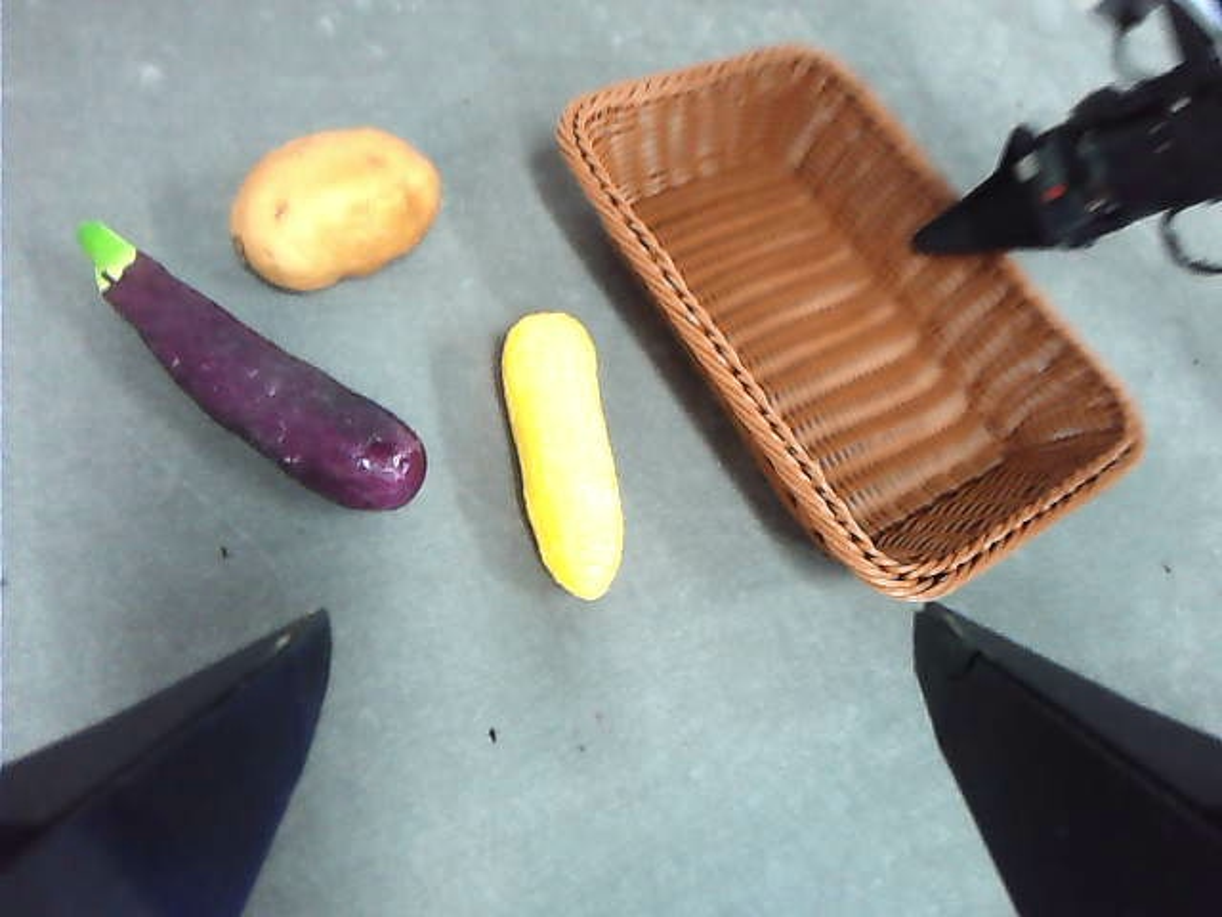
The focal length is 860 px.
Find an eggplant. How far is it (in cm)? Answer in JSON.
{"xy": [258, 383], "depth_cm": 33.5}
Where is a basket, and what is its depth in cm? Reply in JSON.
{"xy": [821, 325], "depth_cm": 48.7}
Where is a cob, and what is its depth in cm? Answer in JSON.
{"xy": [564, 453], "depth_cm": 36.0}
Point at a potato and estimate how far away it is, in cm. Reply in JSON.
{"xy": [335, 209], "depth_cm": 36.8}
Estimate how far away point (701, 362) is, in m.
0.382
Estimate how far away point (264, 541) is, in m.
0.341
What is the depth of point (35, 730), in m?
0.288
